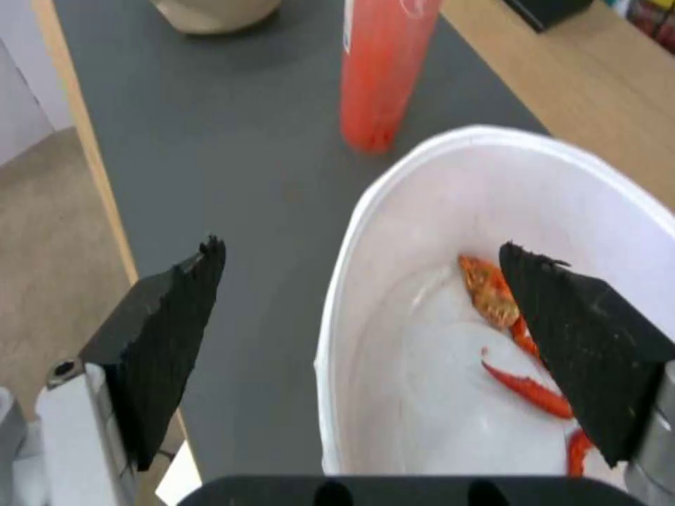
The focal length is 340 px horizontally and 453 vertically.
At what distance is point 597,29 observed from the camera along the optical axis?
46.9 centimetres

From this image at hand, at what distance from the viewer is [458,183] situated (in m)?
0.229

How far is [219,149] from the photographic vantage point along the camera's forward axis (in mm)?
299

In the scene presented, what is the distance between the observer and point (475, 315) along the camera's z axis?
266 mm

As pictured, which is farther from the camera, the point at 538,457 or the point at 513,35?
the point at 513,35

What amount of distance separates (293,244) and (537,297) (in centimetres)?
19.2

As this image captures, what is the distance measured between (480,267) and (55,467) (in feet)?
0.874

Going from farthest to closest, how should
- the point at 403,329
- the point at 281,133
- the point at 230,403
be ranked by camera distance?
1. the point at 281,133
2. the point at 403,329
3. the point at 230,403

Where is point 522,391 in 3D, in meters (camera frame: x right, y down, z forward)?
(0.130, 0.072, 0.241)

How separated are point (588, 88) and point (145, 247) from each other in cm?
49.1

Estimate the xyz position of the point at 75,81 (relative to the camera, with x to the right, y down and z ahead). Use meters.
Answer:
(-0.243, -0.121, 0.316)

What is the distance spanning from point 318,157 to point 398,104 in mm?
77

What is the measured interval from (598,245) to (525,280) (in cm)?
16.0

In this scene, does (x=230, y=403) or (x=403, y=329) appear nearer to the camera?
(x=230, y=403)

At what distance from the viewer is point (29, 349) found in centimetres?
85.7

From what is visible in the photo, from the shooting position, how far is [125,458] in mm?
70

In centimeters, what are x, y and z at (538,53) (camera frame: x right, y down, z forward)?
(25.1, -19.0, 42.7)

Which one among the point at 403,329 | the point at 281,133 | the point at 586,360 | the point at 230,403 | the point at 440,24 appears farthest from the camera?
the point at 440,24

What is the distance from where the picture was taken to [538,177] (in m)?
0.223

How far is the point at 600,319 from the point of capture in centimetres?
8.2

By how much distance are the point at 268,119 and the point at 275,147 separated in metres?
0.028

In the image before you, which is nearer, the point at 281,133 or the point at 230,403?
the point at 230,403

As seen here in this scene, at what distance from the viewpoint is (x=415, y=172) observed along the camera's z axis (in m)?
0.201
